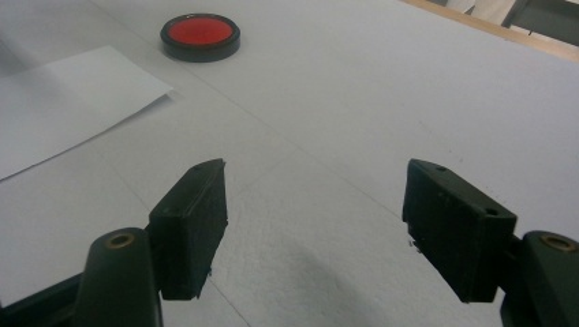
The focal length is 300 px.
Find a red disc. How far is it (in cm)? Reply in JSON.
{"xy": [200, 30], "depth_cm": 26.2}
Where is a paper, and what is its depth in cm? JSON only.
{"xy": [67, 98], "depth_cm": 20.6}
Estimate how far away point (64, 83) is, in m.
0.218
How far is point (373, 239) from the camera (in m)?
0.151
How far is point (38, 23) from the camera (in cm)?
27.3
